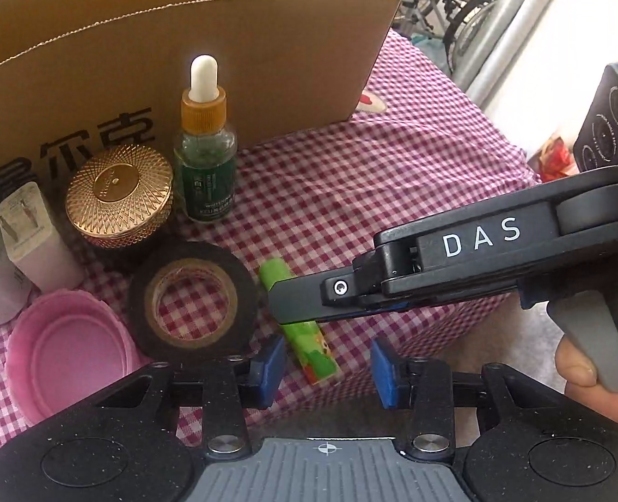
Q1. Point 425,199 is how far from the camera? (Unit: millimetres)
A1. 229

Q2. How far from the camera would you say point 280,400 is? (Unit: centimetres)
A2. 15.3

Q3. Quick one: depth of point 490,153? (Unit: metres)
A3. 0.271

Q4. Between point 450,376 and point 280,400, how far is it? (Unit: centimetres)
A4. 9.1

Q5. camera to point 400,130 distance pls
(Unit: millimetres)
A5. 255

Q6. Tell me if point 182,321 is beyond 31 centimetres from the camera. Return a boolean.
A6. False

